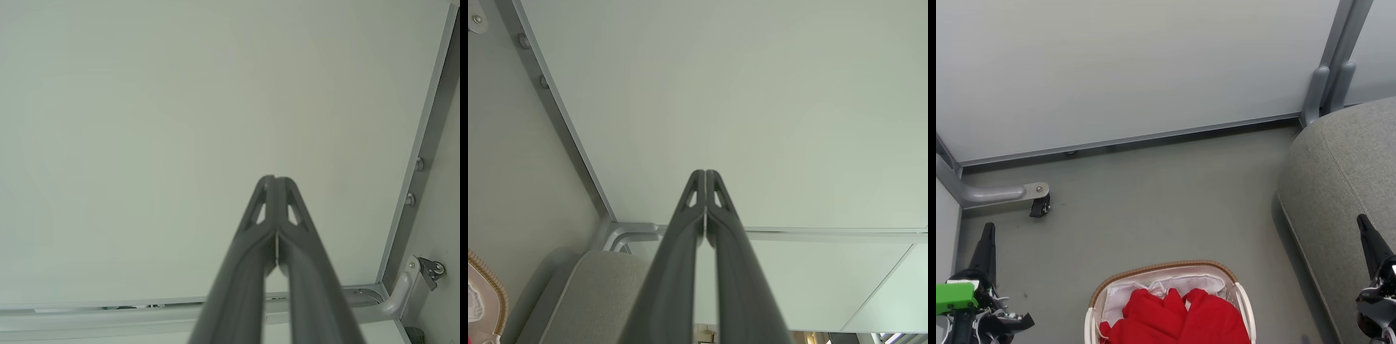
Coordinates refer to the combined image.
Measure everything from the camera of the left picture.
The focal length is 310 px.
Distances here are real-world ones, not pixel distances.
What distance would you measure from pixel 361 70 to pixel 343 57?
49 mm

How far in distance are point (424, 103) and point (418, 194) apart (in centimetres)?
28.7

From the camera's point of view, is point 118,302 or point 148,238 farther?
point 118,302

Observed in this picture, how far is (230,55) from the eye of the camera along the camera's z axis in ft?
1.97

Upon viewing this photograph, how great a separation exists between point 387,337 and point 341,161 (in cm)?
47.3

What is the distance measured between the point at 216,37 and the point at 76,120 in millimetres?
337

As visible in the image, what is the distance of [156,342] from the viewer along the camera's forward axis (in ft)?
2.59

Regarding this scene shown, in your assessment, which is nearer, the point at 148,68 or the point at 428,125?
the point at 148,68

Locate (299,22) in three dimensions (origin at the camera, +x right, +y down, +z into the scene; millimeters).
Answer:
(133, -291, 564)

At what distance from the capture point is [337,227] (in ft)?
2.66

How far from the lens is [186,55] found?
1.976 feet

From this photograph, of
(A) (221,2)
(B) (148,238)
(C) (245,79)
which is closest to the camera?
(A) (221,2)

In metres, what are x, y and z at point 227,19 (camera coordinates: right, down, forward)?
(-0.006, -0.291, 0.570)

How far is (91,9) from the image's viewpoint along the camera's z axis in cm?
56.2

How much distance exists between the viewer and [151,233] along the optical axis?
2.651 feet

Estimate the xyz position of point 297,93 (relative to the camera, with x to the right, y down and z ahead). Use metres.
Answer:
(0.146, -0.168, 0.633)

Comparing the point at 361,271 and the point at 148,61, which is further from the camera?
the point at 361,271

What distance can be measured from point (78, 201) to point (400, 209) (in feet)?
2.67

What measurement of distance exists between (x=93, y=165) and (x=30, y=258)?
13.90 inches

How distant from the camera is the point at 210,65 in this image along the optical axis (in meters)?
0.61

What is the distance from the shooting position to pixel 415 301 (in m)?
0.82

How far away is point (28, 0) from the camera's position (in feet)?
1.82

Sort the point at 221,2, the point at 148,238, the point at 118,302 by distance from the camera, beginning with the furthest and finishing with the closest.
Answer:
the point at 118,302, the point at 148,238, the point at 221,2
